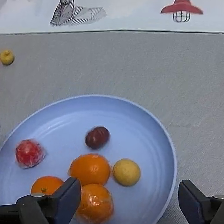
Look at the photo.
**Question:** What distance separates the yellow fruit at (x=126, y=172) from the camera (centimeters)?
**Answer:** Looks like 24.8 cm.

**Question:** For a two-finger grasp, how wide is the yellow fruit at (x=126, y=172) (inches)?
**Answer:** Somewhere near 1.1 in.

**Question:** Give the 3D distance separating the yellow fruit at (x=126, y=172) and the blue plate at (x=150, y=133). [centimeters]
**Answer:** Around 5.7 cm, point to point.

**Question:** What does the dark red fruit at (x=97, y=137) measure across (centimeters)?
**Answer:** Maybe 2.9 cm.

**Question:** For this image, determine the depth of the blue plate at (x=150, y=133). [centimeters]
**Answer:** Estimated at 28.4 cm.

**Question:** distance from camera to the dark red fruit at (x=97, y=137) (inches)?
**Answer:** It's 11.1 in away.

